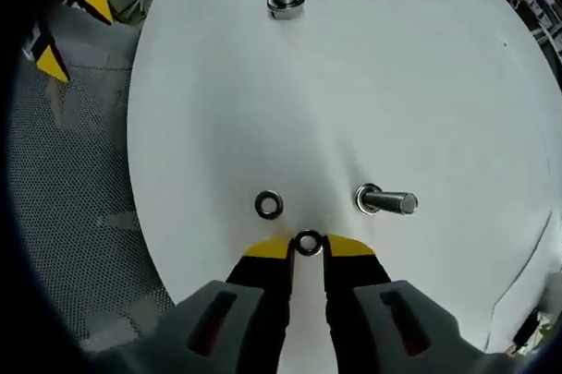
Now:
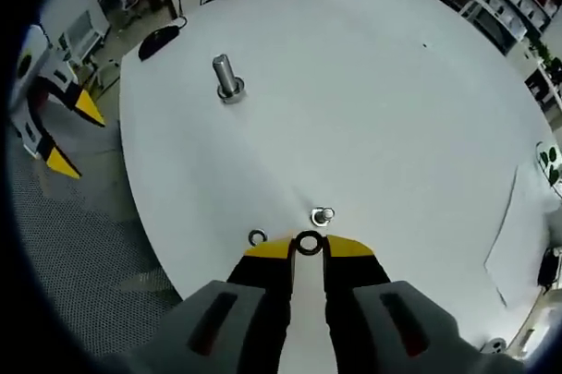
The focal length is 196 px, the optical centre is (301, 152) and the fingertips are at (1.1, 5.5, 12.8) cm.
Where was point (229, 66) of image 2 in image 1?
out of view
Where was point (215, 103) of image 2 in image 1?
[262, 16]
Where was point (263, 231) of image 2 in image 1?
[277, 195]
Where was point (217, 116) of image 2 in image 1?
[262, 31]
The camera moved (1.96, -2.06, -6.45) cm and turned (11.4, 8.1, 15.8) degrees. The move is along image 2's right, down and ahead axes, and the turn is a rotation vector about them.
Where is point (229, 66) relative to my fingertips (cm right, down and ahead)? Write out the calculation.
Match in image 1: out of view, so can't triangulate
Depth by eye ≈ 19.8 cm
Right of the camera ≈ -8.2 cm
Down from the camera ≈ -9.8 cm
From the fingertips = (right, down, depth) - fingertips = (-8.2, -9.8, 19.8) - (1.1, 5.5, 12.8) = (-9.3, -15.3, 7.0) cm
Is that point where the fingertips would close? no
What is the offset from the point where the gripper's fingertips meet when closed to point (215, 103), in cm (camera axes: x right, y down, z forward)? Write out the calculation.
Match in image 1: (262, 16)
Lens distortion: too large to triangulate
Depth by eye ≈ 24.2 cm
Right of the camera ≈ -11.7 cm
Down from the camera ≈ -6.6 cm
From the fingertips = (right, down, depth) - fingertips = (-11.7, -6.6, 24.2) - (1.1, 5.5, 12.8) = (-12.8, -12.1, 11.4) cm
Is that point where the fingertips would close? no
